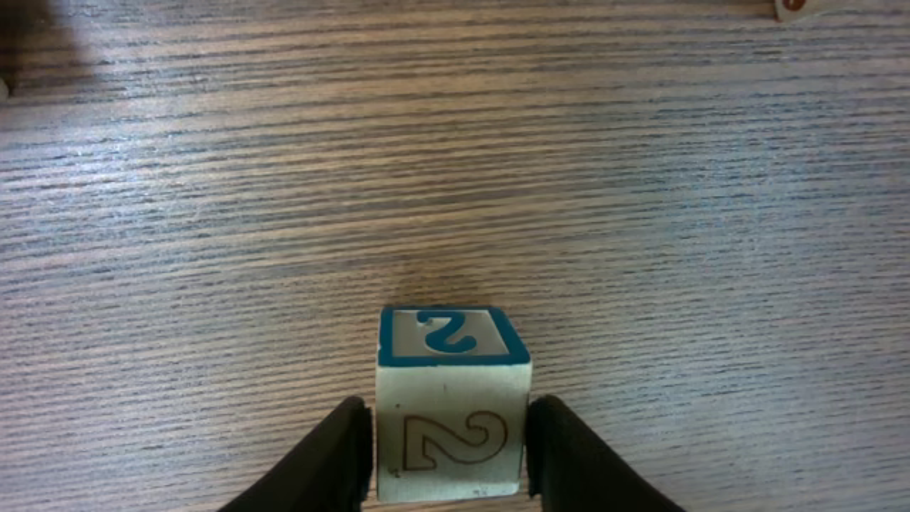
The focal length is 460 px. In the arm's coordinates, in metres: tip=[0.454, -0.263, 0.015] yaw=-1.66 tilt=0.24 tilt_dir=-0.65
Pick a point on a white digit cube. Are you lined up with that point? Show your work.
White digit cube: pixel (452, 369)
Where the gripper would land: (452, 420)
Error right in the image: about -0.001 m
Error up in the image: about 0.016 m
Image right, in the arm's axes = (cos(yaw), sin(yaw)) = (cos(-1.66), sin(-1.66)) = (-0.089, -0.996)
Image up, in the arm's axes = (-sin(yaw), cos(yaw)) = (0.996, -0.089)
Move = error right * image right + error up * image up = -0.001 * (-0.089, -0.996) + 0.016 * (0.996, -0.089) = (0.016, 0.000) m
Goal = tip + move = (0.454, -0.263) + (0.016, 0.000) = (0.470, -0.263) m
Length of the move = sqrt(0.016^2 + 0.000^2) = 0.016 m
Lined up (within 0.02 m)? 0.016 < 0.02, so yes
